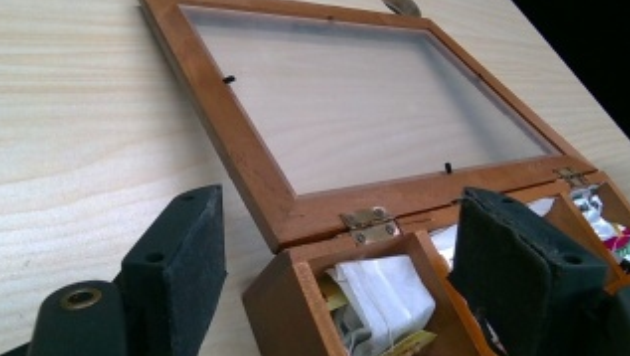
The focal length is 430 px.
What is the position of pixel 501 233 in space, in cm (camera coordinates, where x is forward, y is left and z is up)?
(8.4, -3.6, -1.1)

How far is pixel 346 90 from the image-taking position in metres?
0.30

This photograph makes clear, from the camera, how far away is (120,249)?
176 millimetres

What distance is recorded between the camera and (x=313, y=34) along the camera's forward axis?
0.32 metres

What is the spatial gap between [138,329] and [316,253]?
94 millimetres

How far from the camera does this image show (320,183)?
24.1 cm

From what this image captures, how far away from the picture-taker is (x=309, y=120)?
0.886 feet

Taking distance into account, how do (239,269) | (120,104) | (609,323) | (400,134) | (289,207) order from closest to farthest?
(609,323)
(289,207)
(239,269)
(120,104)
(400,134)

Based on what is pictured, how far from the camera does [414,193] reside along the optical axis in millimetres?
205

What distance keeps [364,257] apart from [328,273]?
0.70 inches

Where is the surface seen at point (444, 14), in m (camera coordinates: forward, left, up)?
(0.467, -0.137, 0.173)

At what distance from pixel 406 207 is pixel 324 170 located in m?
0.07

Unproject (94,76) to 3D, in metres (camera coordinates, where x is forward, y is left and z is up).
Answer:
(0.220, 0.113, 0.052)

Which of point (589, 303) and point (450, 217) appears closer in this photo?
point (589, 303)

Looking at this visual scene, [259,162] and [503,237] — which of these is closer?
[503,237]

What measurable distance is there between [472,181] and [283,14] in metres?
0.17

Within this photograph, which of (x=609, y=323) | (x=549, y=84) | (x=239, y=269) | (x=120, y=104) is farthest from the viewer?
(x=549, y=84)

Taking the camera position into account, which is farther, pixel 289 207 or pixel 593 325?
pixel 289 207

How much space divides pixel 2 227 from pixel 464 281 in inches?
6.51

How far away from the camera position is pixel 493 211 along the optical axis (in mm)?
89

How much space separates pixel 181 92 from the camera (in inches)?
9.45

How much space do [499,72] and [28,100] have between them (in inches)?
16.24

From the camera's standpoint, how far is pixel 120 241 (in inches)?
6.98
